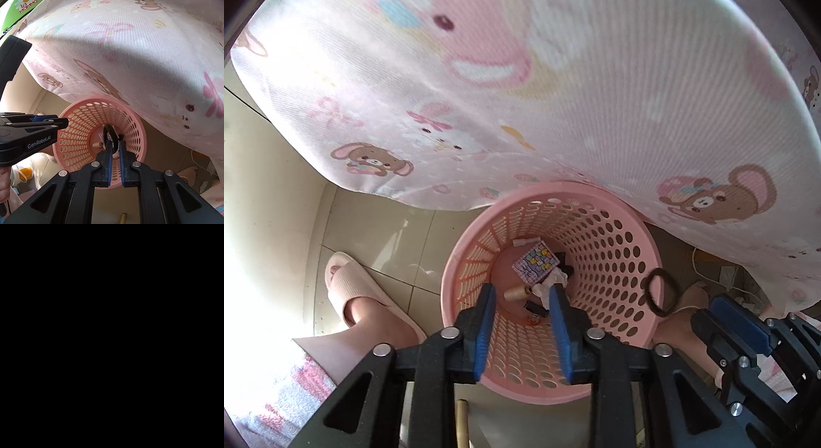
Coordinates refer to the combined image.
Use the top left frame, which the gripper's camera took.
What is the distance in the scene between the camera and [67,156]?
11.06 inches

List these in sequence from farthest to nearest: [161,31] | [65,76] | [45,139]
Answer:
[65,76] > [45,139] > [161,31]

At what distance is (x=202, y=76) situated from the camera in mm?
42

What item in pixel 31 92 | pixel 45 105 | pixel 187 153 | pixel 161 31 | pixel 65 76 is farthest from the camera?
pixel 45 105

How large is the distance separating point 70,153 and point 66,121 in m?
0.183

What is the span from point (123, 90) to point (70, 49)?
0.059 meters

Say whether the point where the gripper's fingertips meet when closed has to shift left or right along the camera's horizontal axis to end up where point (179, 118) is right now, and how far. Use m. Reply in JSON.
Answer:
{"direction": "right", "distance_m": 0.046}

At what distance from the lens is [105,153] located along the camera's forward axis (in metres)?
0.097

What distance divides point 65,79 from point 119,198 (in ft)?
1.758

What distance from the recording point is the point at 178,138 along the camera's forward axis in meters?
0.133

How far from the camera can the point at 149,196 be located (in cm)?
4.3

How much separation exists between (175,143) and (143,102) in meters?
0.440

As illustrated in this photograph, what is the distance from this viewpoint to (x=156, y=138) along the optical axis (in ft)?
1.393

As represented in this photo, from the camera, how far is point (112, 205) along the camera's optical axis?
367 millimetres

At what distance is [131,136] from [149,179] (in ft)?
0.955

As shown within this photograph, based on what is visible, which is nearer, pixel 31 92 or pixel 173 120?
pixel 173 120

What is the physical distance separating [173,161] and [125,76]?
49.2cm

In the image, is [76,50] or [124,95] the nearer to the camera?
[76,50]

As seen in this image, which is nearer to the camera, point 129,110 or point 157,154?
point 129,110

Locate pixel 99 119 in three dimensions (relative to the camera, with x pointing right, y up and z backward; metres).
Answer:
(-0.051, -0.029, -0.410)

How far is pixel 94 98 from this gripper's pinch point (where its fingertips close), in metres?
0.174

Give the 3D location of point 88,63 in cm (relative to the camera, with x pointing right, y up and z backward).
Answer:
(-1.9, 3.9, -7.8)

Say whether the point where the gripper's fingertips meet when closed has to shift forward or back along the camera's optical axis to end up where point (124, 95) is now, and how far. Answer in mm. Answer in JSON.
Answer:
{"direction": "back", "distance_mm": 22}

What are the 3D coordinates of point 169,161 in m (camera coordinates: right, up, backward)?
(0.261, -0.223, -0.392)

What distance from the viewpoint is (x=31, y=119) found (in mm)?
130

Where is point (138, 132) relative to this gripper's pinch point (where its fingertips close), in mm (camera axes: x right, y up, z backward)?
(63, -12, -138)

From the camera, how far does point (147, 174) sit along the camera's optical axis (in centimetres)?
6.3
